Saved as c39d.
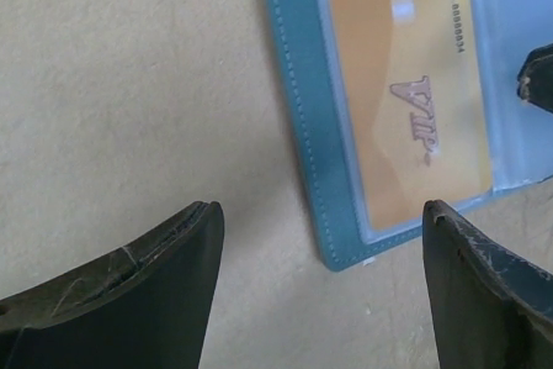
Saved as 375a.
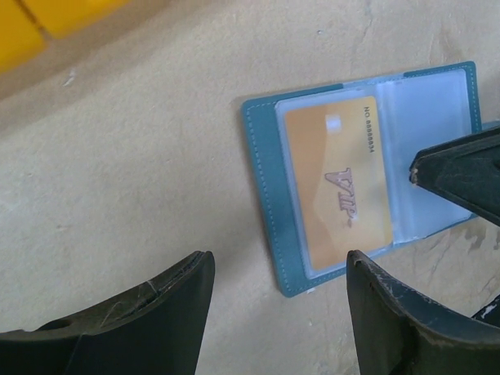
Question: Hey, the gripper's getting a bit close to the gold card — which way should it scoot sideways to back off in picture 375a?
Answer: Left.

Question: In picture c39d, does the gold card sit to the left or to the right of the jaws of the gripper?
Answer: Right.

